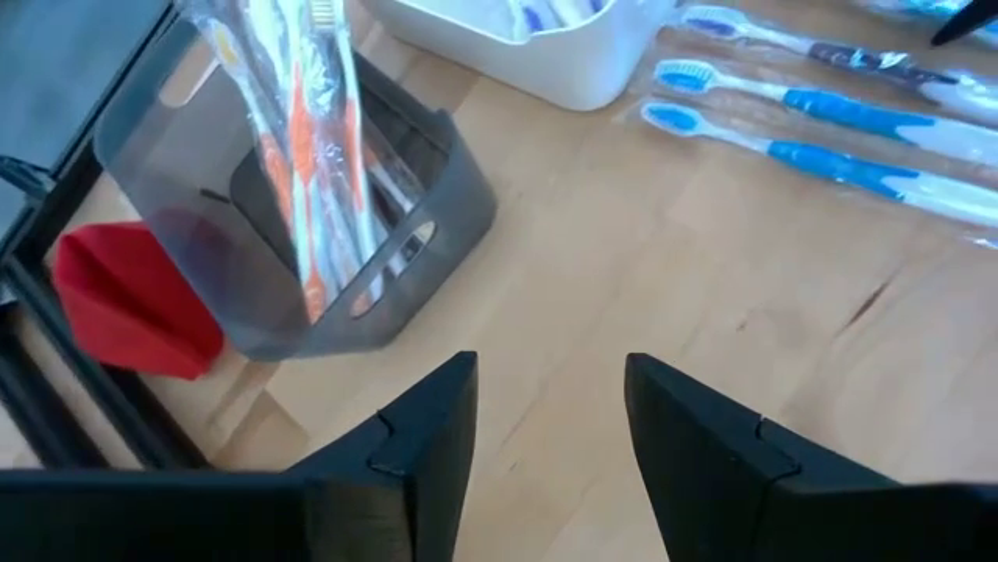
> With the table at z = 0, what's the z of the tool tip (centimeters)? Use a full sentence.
The fingertips are 15.0 centimeters off the table.
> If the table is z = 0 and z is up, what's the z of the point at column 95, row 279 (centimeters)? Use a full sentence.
Relative to the table, the height of the point at column 95, row 279 is 6.8 centimeters.
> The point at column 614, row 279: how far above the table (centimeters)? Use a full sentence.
The point at column 614, row 279 is 0.0 centimeters above the table.
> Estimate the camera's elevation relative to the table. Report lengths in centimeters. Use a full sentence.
The camera is 25.9 centimeters above the table.
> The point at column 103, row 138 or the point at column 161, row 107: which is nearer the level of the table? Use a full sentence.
Of the point at column 103, row 138 and the point at column 161, row 107, the point at column 161, row 107 is lower.
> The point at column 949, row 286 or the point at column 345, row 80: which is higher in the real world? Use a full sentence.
The one that's higher is the point at column 345, row 80.
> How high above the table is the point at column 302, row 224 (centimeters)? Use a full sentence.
The point at column 302, row 224 is 5.4 centimeters above the table.
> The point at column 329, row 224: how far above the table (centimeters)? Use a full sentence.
Measured up from the table, the point at column 329, row 224 is at 4.9 centimeters.
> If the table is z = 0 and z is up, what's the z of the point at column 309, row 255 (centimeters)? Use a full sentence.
Measured up from the table, the point at column 309, row 255 is at 4.8 centimeters.
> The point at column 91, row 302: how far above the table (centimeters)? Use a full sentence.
The point at column 91, row 302 is 7.0 centimeters above the table.
